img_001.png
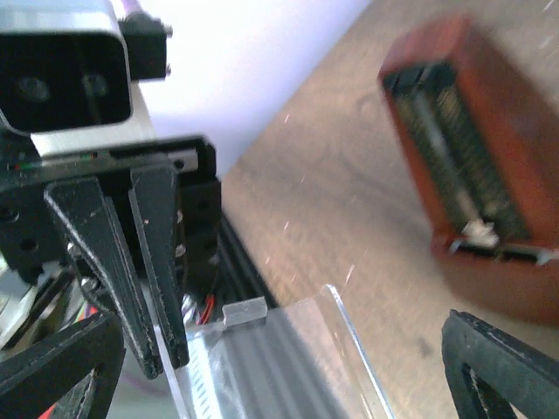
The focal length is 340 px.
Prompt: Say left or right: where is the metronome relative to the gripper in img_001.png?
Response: right

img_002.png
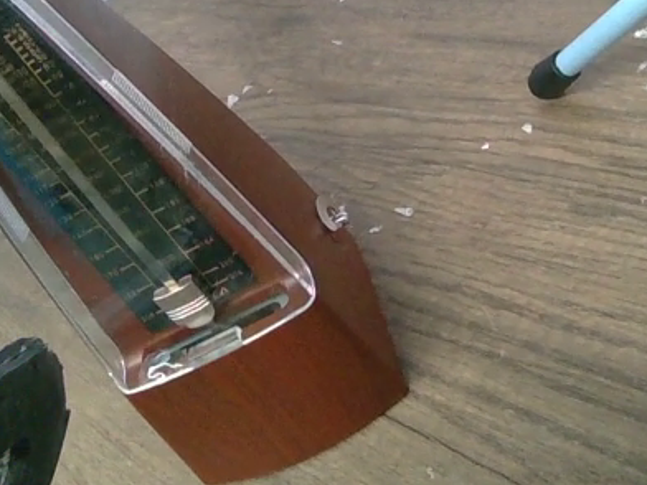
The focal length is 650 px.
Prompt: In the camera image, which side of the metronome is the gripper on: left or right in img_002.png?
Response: right

